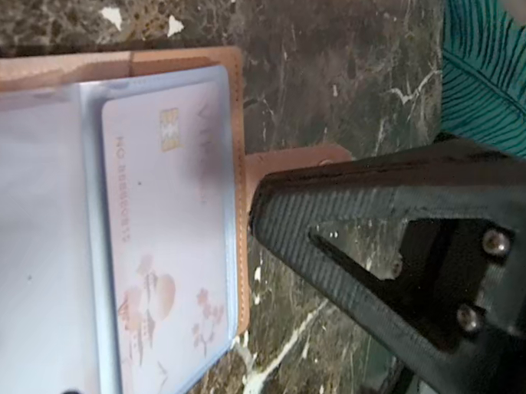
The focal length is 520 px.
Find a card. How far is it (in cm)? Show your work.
Location: (164, 132)
Endpoints: (162, 91), (184, 390)
Apparent span = sqrt((184 - 162)^2 + (390 - 91)^2) = 300 px
Real span ≈ 8.9 cm
Depth = focal length * real span / apparent span = 520 * 8.9 / 300 = 15.4 cm
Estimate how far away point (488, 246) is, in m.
0.141
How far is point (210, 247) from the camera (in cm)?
17.3
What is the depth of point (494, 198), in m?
0.136
